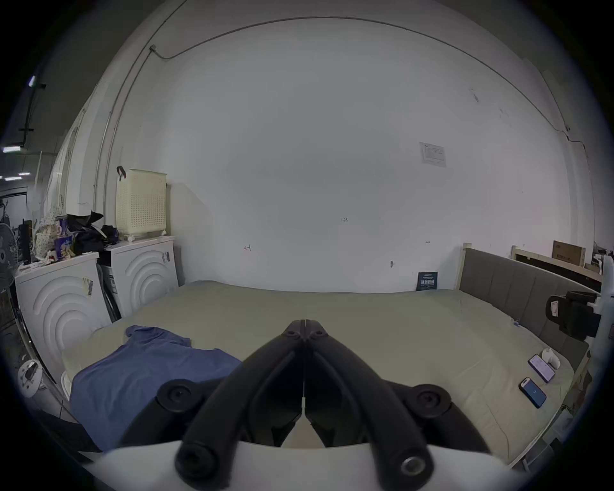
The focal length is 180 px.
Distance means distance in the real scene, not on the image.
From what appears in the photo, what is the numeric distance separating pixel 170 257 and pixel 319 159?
1252 mm

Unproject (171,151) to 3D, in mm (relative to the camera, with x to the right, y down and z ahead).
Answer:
(-1179, -828, 1141)

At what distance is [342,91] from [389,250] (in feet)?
3.900

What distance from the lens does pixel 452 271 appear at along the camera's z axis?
1078mm

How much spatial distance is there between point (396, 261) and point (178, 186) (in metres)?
1.746

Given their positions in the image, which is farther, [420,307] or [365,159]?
[365,159]

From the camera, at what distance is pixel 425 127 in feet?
3.148

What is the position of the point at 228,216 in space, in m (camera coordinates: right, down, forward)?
(-0.552, -0.209, 1.178)

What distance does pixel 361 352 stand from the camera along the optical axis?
1.821ft

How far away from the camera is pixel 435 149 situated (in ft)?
3.213

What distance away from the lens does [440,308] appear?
79.9cm

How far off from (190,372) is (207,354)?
96 mm

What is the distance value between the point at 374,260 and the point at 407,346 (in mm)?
647

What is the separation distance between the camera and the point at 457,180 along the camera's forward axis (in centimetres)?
98.8

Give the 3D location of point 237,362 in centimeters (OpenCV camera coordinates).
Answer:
(-22.5, 37.6, 47.9)

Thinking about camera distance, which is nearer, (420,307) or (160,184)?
(420,307)

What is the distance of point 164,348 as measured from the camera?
45.0 cm

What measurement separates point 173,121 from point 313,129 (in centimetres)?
133.2

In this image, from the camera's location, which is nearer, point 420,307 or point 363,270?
point 420,307

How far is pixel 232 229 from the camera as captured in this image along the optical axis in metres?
1.188

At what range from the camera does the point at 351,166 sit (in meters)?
1.065
